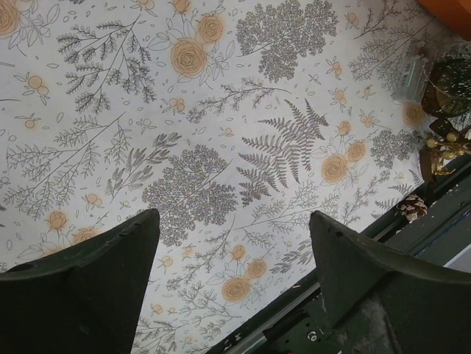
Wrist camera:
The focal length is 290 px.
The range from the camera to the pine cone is 0.431 metres.
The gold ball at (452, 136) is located 0.366 metres from the end effector's fingertips.
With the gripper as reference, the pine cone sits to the right.
